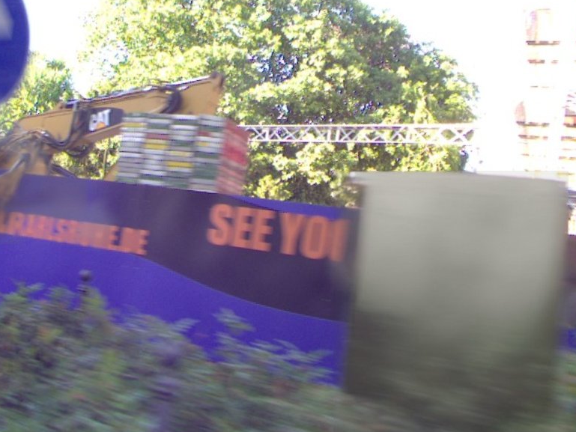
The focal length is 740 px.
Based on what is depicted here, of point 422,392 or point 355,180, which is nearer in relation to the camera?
point 422,392

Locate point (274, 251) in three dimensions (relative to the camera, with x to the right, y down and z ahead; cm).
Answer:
(-13, 30, 651)

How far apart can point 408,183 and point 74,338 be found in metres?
35.5

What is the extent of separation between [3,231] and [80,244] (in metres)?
1.03

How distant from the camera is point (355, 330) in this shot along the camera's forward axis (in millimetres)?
6274

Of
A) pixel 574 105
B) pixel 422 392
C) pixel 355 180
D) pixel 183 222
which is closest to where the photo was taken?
pixel 422 392

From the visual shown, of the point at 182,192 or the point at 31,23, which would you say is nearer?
the point at 31,23

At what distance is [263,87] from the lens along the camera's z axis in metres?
38.6

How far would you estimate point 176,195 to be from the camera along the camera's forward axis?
6.83 metres

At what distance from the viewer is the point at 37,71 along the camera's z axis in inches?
117

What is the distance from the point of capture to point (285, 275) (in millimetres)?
6445

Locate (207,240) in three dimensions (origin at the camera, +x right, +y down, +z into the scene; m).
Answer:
(-0.75, 0.22, 6.72)

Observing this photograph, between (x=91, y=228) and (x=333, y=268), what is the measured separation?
243cm

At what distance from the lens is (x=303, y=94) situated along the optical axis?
38.8 meters

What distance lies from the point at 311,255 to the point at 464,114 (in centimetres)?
3886

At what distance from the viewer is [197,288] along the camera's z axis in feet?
21.9

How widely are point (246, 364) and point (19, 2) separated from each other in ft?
13.5

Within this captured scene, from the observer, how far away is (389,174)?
4118cm

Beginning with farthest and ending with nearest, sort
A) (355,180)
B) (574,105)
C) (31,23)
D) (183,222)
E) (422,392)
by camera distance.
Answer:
(355,180) → (574,105) → (183,222) → (422,392) → (31,23)

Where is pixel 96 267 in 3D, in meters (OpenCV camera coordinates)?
(-1.88, 0.48, 7.01)

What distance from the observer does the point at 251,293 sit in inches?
255

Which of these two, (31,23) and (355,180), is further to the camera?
(355,180)

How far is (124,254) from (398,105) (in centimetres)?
3450
